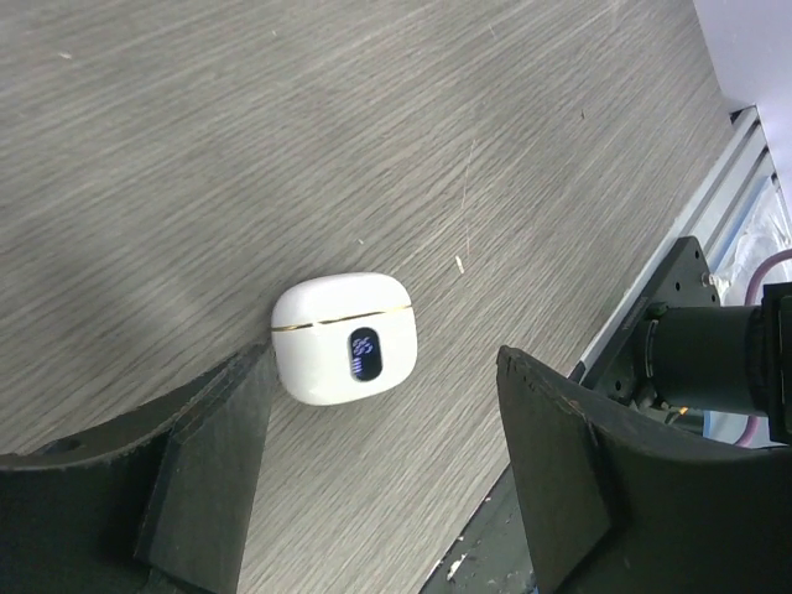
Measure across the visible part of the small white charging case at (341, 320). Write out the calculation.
Actual size ≈ 4.3 cm
Edge pixels: (334, 276), (356, 399)
Size in the image = √((356 − 334)² + (399 − 276)²) = 125 px
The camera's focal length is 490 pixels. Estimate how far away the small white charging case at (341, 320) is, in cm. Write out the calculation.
Distance from the camera = focal length × actual size / size in the image = 490 × 4.3 / 125 = 16.9 cm
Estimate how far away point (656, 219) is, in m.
0.34
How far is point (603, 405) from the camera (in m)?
0.10
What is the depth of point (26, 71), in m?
0.14
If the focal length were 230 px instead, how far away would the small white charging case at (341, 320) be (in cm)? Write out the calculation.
Distance from the camera = focal length × actual size / size in the image = 230 × 4.3 / 125 = 7.9 cm
